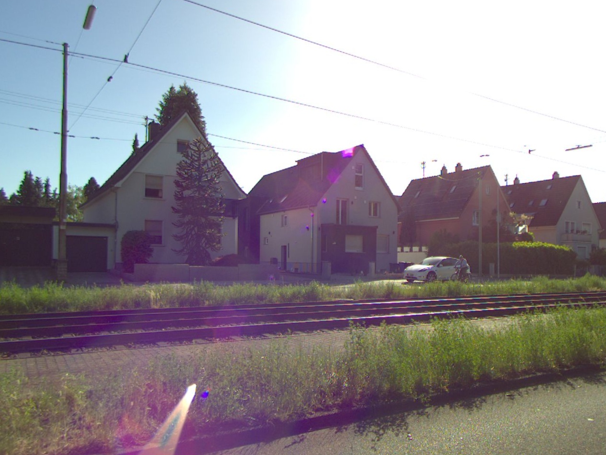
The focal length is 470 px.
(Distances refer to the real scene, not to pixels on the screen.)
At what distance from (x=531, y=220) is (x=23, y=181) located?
241ft

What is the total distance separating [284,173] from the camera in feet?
152

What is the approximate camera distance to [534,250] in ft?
133

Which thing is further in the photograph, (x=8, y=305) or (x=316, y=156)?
(x=316, y=156)

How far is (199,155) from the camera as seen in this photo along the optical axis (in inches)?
1239

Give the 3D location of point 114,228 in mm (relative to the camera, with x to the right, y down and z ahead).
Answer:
(-11414, 57, 28245)

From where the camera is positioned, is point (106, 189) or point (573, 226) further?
point (573, 226)

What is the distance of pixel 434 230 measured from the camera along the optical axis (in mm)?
43336

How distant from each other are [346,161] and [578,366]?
32118mm

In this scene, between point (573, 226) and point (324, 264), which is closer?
point (324, 264)

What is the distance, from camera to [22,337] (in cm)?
845

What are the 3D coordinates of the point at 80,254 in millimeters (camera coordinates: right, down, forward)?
(-13379, 1582, 27816)

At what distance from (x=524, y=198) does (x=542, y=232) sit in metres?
5.95

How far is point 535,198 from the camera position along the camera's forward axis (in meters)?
57.7

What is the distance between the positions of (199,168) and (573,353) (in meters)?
24.9

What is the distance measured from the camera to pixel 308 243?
120ft

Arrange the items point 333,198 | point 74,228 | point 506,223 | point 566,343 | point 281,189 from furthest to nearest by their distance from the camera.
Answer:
point 506,223 → point 281,189 → point 333,198 → point 74,228 → point 566,343

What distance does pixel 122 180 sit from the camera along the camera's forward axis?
28669mm

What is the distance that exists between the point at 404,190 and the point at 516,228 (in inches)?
511

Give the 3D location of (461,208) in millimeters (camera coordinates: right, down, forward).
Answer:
(15008, -1696, 45408)

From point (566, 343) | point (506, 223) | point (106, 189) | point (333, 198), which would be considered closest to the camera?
point (566, 343)

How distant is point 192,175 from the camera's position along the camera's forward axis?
27464 mm

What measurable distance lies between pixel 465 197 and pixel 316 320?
38022 millimetres
